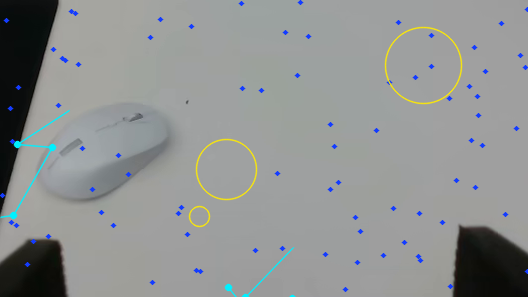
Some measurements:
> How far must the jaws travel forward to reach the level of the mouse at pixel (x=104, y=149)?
12.1 inches
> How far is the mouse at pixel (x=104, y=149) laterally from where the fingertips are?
left by 3.7 inches
